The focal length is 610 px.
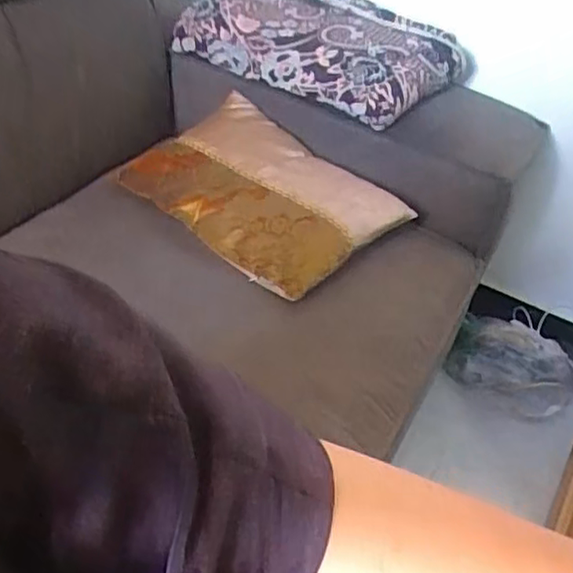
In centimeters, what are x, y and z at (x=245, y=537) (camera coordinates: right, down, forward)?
(-1.3, 7.8, 19.1)

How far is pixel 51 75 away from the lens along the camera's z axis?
1148 millimetres

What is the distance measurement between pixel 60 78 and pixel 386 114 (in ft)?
2.03

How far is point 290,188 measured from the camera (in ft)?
3.35

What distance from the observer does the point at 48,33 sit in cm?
112.0

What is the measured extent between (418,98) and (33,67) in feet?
2.39

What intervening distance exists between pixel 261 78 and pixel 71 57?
35.0 centimetres

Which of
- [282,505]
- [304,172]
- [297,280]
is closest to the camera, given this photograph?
[282,505]

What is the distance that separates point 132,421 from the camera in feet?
0.59

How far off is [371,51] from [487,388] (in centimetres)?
72.1

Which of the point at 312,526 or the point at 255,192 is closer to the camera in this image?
the point at 312,526

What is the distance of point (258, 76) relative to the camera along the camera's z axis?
3.673 ft

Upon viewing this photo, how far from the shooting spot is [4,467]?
0.17 metres

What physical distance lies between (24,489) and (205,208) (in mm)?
790

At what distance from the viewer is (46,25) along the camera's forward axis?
1.11 m

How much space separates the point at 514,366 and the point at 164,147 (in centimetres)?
81.6

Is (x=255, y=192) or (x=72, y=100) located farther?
(x=72, y=100)

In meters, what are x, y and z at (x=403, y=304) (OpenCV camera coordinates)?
(0.179, 0.027, 0.937)

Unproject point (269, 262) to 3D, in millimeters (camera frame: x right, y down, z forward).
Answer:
(-26, -36, 925)

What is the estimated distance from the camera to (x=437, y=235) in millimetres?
1056

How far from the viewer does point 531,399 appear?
1.25 metres

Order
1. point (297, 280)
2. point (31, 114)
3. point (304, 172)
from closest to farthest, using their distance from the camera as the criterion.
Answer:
point (297, 280) < point (304, 172) < point (31, 114)

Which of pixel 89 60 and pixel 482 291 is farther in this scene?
pixel 482 291
